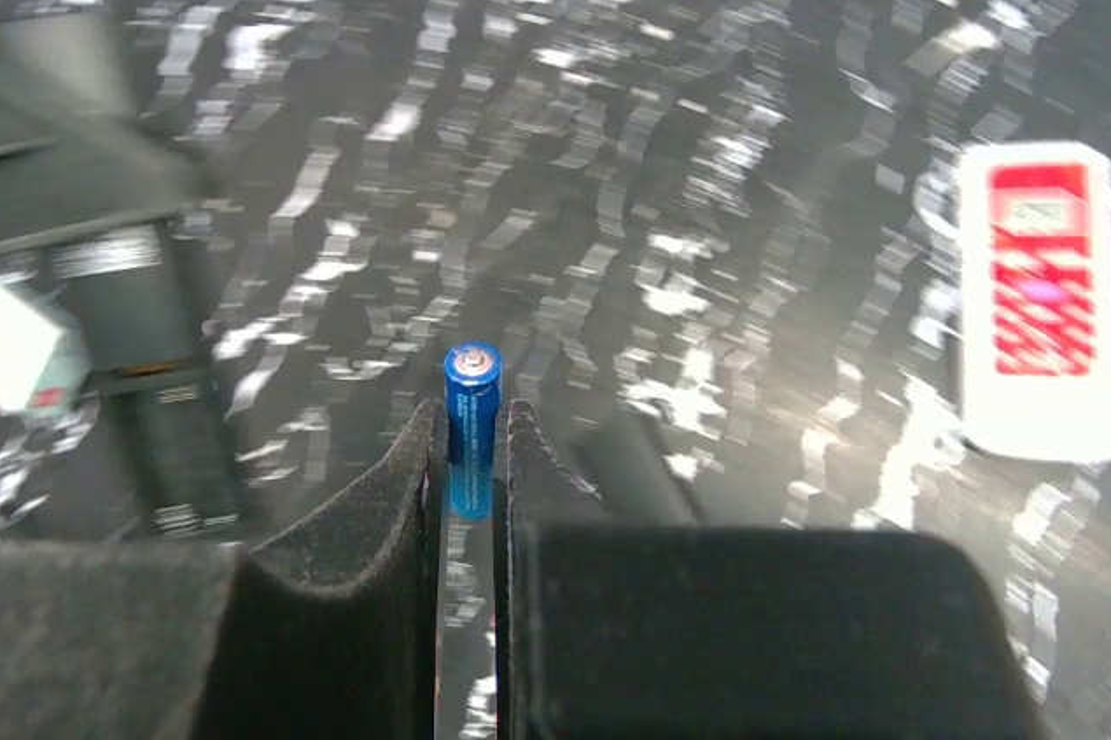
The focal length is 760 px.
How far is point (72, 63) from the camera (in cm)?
18.4
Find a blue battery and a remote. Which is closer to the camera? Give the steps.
Blue battery: at (475, 363), depth ≈ 13.4 cm
Remote: at (1036, 188), depth ≈ 33.1 cm
Compare the depths: 13.4 < 33.1
Closer to the camera: blue battery
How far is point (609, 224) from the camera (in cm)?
39.5
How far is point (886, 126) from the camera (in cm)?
36.2
